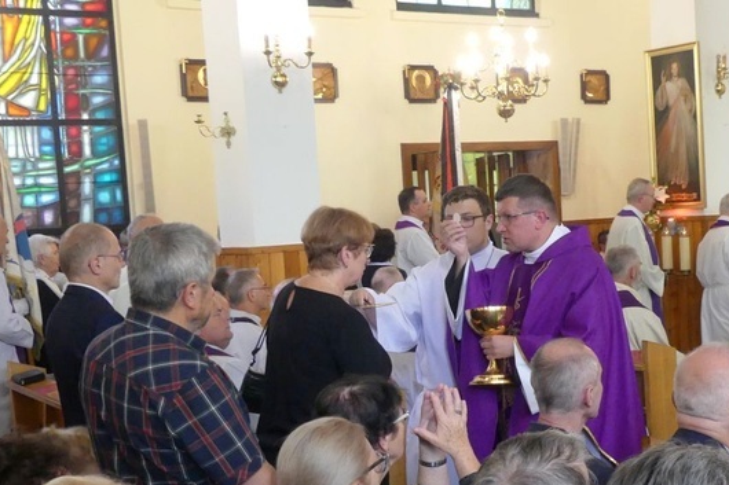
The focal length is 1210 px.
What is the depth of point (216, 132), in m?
9.617
